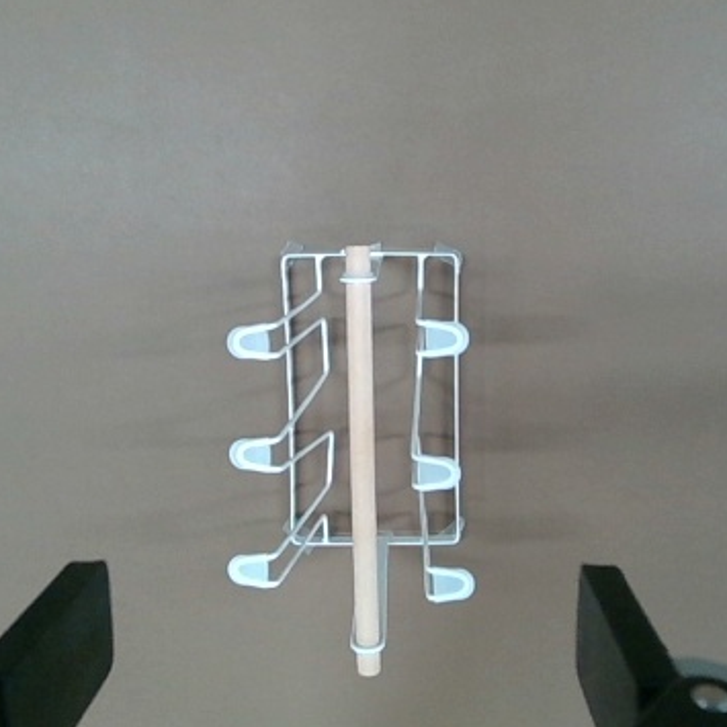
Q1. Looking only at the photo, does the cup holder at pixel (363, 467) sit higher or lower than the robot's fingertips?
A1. Higher.

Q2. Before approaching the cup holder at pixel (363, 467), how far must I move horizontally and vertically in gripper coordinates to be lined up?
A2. Left by 7 mm, then down by 49 mm.

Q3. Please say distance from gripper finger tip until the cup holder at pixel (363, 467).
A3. Around 281 mm.

